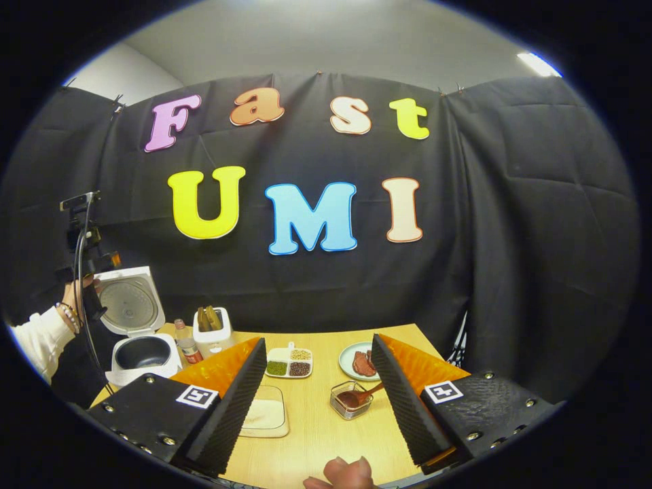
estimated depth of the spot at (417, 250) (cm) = 83
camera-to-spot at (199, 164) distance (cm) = 67
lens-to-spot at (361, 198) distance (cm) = 78
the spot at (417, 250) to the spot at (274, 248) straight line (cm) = 55
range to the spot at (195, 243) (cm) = 72
